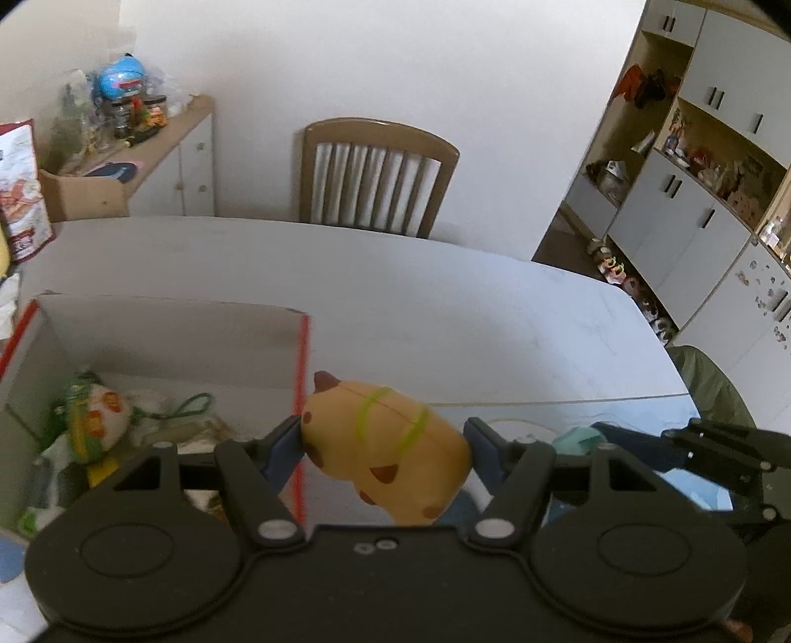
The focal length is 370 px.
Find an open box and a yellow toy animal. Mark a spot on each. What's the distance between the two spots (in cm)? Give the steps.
Open box: pixel (301, 356), depth ≈ 25.8 cm
Yellow toy animal: pixel (390, 445), depth ≈ 12.3 cm
Offset across the image ≈ 6.7 cm
Depth offset = 25.8 - 12.3 = 13.5 cm
Distance = √(offset across the image² + depth offset²) = √(6.7² + 13.5²) = 15.1 cm
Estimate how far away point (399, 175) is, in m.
1.04
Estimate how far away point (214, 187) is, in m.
1.07
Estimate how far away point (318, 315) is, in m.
0.43
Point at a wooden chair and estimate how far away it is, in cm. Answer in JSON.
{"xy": [375, 178], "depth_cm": 107.2}
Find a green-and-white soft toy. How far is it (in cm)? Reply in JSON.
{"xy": [94, 420], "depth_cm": 21.7}
